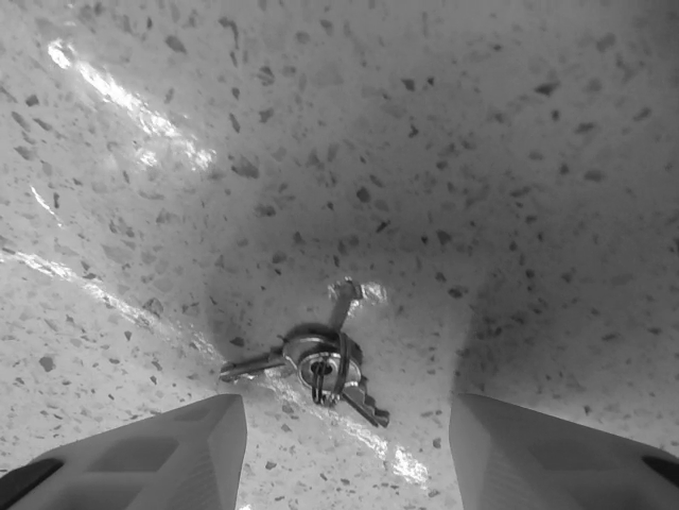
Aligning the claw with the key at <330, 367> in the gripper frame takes 0.4 centimeters to the left and 1.1 centimeters up.
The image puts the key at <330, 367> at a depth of 9.0 centimeters.
